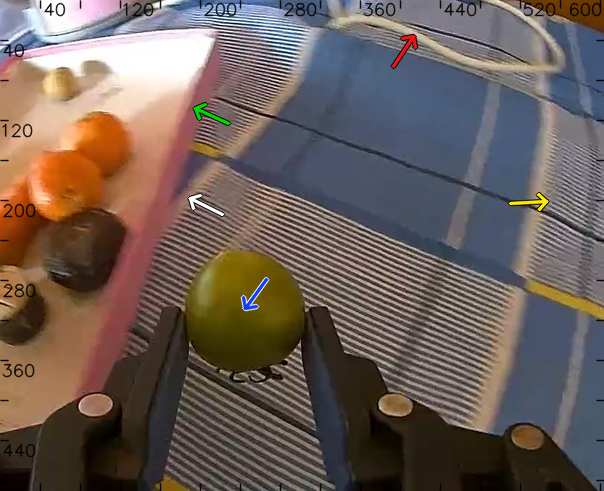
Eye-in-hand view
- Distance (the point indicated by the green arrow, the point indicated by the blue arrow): 0.173 m
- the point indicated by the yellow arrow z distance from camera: 0.225 m
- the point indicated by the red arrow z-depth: 0.276 m
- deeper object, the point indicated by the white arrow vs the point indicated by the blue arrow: the point indicated by the white arrow
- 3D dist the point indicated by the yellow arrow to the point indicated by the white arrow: 0.195 m
